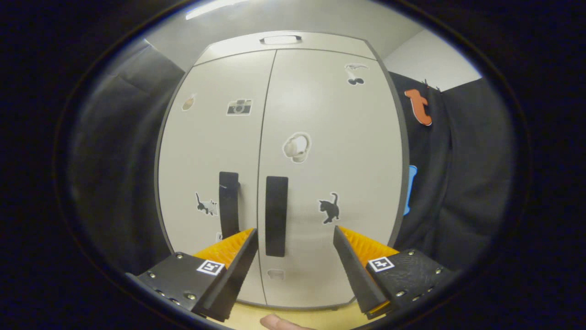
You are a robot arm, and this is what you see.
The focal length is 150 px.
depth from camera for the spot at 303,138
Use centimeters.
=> roughly 22.7 cm
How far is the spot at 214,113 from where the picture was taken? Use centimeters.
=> roughly 23.4 cm
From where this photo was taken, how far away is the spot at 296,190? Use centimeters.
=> roughly 22.7 cm
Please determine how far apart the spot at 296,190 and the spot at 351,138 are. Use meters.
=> roughly 0.131 m
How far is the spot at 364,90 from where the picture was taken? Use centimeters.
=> roughly 22.2 cm
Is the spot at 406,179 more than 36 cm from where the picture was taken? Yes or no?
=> no
